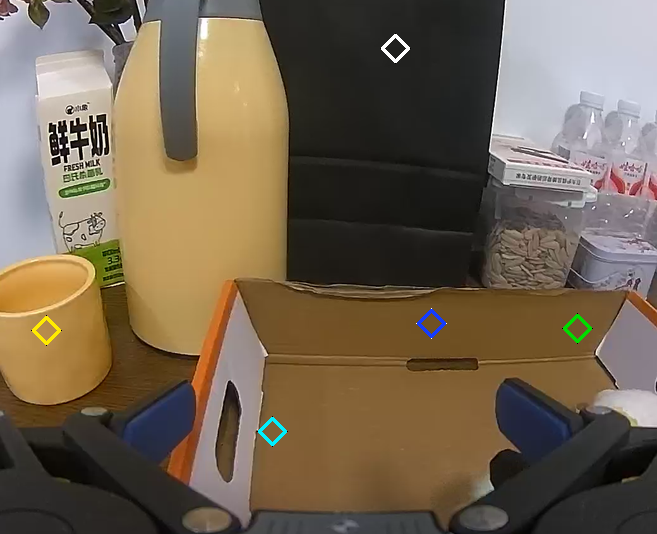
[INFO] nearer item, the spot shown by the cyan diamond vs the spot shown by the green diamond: the spot shown by the cyan diamond
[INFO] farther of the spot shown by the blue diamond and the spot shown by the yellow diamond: the spot shown by the blue diamond
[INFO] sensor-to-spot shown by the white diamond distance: 402 mm
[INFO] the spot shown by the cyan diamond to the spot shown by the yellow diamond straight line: 163 mm
